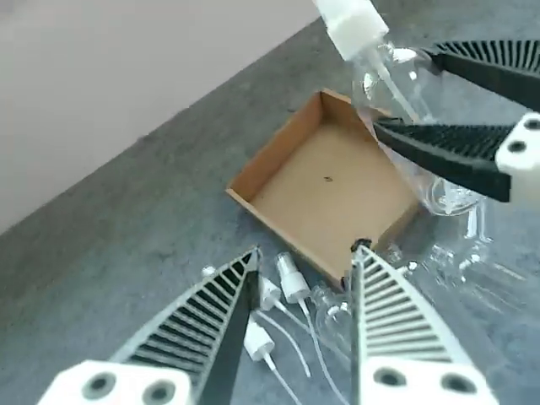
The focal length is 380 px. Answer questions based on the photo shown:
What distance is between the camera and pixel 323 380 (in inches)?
12.20

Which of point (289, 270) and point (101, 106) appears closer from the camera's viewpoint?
point (289, 270)

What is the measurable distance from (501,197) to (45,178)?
0.53 m

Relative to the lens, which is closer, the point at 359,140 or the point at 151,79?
the point at 359,140

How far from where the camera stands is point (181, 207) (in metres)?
0.45

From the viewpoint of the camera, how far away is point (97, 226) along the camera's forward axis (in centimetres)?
47.8

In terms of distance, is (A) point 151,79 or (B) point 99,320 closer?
(B) point 99,320

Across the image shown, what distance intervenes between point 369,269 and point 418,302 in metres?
0.02

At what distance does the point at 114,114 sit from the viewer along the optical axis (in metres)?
0.49

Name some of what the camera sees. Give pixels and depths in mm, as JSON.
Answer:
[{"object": "loose tops", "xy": [292, 283], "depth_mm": 340}]

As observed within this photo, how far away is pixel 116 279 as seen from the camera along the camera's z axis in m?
0.43

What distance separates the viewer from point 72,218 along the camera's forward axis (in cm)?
49.9

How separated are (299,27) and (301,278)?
366 millimetres

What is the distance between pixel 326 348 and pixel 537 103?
0.24 meters

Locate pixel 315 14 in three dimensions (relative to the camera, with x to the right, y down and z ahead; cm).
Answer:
(6.3, -26.0, 53.2)

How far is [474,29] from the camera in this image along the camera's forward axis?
1.437 feet

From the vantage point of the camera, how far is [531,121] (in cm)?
13.4

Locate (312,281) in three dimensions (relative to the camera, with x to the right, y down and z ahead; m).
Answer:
(0.040, 0.074, 0.354)
